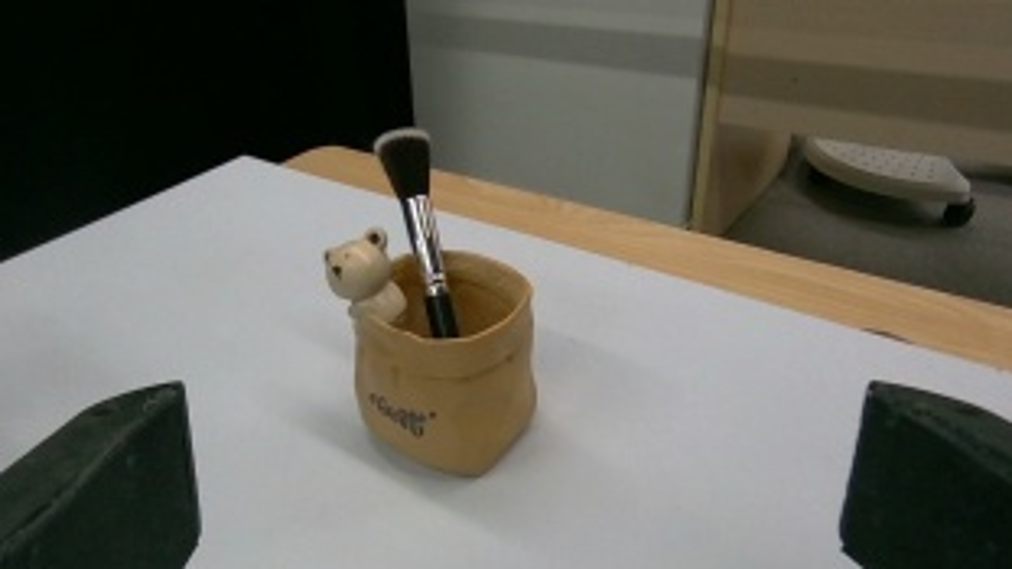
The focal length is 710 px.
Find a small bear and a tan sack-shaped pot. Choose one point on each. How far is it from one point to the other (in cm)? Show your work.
Small bear: pixel (362, 284), depth ~ 28.3 cm
Tan sack-shaped pot: pixel (444, 388), depth ~ 28.5 cm
Offset in the image plane ~ 5.3 cm
Depth offset = 28.5 - 28.3 = 0.2 cm
Total distance = sqrt(offset in the image plane**2 + depth offset**2) = sqrt(5.3**2 + 0.2**2) = 5.3 cm
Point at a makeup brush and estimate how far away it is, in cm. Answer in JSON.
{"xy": [405, 144], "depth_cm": 31.5}
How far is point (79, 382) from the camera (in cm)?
40.2
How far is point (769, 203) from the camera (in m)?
1.832
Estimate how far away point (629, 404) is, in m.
0.348
